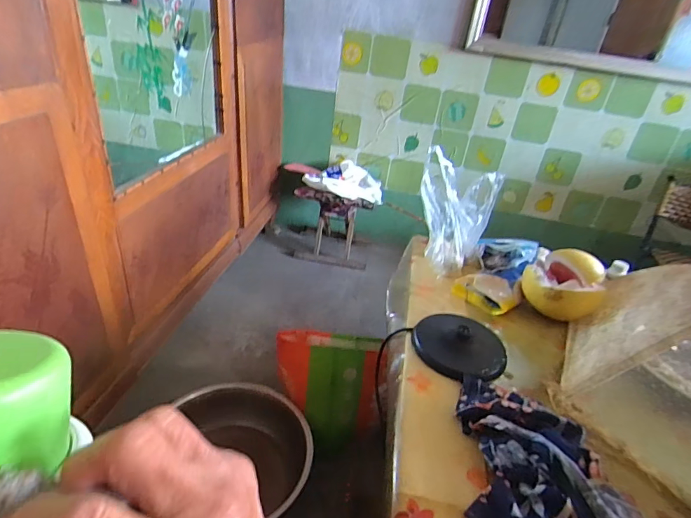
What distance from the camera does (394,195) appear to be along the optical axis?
75.46 inches

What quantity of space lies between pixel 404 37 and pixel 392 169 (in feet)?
1.671

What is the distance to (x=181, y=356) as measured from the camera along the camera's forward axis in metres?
1.310

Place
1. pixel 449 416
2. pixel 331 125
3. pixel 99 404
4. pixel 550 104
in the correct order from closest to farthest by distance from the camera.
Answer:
pixel 449 416 < pixel 99 404 < pixel 550 104 < pixel 331 125

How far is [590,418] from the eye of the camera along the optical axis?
0.606 m

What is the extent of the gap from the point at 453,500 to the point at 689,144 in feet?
5.835

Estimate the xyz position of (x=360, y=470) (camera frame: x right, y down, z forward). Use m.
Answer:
(0.034, 0.475, 0.964)

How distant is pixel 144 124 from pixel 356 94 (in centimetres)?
110.7

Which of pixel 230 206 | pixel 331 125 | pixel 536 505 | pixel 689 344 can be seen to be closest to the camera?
pixel 536 505

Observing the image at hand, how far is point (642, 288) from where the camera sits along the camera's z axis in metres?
0.725

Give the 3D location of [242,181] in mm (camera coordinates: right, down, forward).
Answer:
(-360, -270, 1493)

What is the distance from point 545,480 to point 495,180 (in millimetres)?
492

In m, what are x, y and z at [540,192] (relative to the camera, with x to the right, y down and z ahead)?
(0.797, -0.273, 1.752)

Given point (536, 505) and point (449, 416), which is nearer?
point (536, 505)

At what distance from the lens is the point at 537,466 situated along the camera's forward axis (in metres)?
0.494

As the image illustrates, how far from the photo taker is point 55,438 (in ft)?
0.745

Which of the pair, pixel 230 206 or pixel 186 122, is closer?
pixel 230 206

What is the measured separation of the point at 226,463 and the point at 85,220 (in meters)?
0.704

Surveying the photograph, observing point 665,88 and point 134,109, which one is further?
point 134,109

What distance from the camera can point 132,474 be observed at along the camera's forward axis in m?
0.188

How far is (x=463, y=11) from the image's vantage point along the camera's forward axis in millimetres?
1501

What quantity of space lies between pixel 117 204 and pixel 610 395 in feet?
3.111

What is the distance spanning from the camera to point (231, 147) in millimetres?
1355
